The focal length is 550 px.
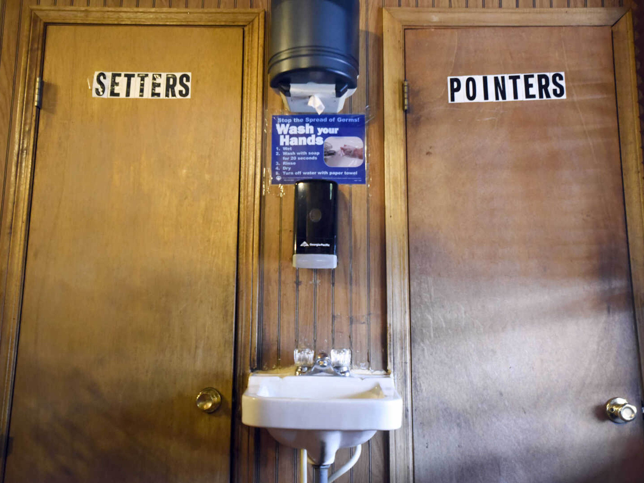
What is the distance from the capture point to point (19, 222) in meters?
1.97

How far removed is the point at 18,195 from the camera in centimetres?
199

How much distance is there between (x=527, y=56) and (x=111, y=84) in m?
1.57

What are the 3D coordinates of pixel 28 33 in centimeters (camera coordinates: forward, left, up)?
(209, 112, 79)

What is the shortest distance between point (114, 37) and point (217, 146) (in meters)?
0.59

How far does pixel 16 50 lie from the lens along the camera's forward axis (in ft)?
6.82

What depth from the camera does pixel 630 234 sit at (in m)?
1.99

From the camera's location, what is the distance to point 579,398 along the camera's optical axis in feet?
6.25

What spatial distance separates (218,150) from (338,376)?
91 cm

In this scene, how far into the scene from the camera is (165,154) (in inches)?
79.6

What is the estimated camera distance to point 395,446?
1865 millimetres

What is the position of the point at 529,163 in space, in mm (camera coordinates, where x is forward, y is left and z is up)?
(2039, -759, 287)

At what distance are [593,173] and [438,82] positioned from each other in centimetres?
65

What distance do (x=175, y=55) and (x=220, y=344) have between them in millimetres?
1094

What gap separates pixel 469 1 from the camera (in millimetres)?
2131

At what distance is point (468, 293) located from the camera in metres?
1.97

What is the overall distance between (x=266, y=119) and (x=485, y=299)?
103cm

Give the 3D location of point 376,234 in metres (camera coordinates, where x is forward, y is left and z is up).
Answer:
(2.00, -0.20, 0.03)
